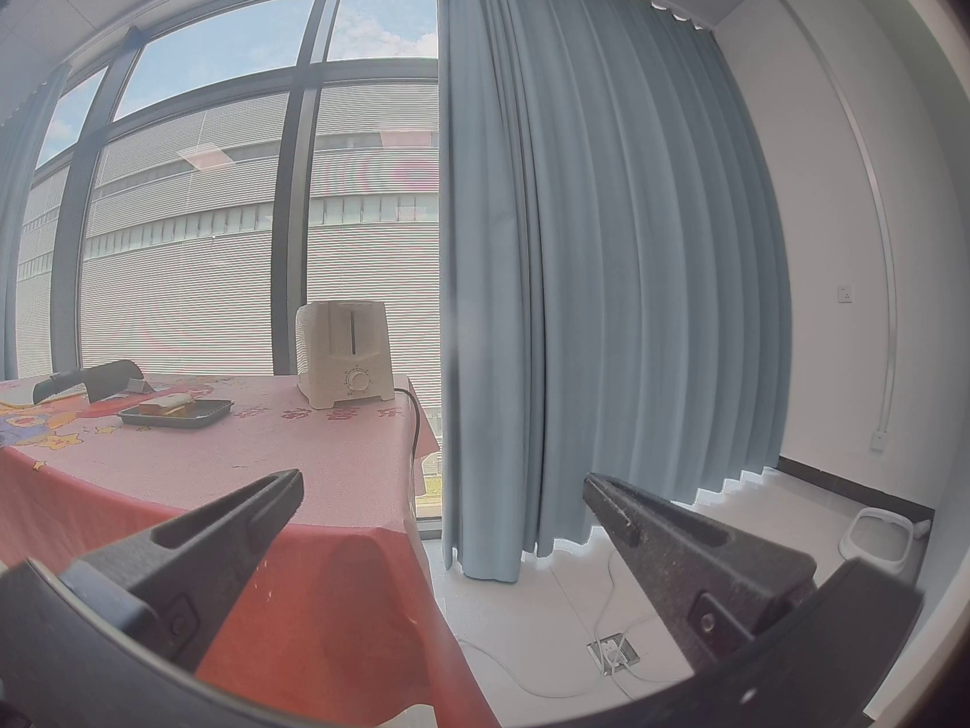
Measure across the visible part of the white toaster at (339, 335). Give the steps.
Physical size: about 15.3 cm
Opposite edges: (336, 299), (347, 400)
Size in the image = sqrt((347 - 336)^2 + (400 - 299)^2) = 102 px
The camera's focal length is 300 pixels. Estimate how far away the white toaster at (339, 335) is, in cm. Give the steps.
Distance = focal length * physical size / size in the image = 300 * 15.3 / 102 = 45.0 cm
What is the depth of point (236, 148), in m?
1.016
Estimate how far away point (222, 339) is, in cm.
104.3
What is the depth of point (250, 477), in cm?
21.5
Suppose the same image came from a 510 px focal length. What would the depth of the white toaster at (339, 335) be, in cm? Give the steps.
Distance = focal length * physical size / size in the image = 510 * 15.3 / 102 = 76.5 cm
